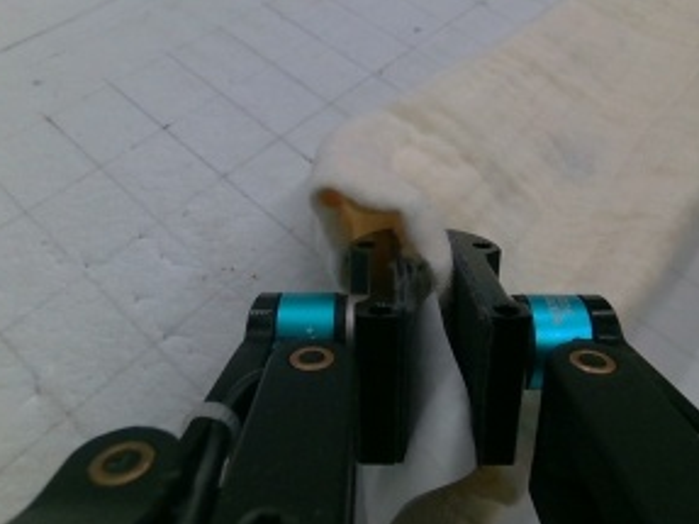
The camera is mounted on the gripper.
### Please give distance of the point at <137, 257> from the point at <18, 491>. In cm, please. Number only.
5.0

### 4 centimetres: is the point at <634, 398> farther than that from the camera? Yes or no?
Yes

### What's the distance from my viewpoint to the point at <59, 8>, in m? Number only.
0.166

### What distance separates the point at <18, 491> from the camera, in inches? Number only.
3.7

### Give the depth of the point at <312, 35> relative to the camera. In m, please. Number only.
0.169

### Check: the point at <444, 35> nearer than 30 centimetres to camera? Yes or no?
Yes

